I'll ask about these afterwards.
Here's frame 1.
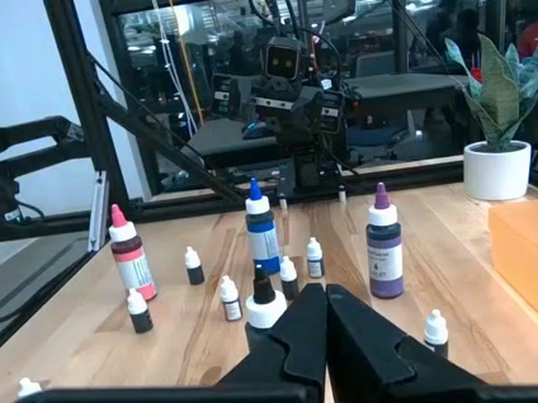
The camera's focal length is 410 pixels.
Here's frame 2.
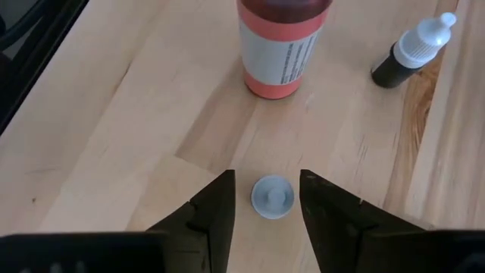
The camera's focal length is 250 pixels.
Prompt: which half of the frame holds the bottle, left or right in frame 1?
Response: Right

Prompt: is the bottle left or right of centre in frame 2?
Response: Right

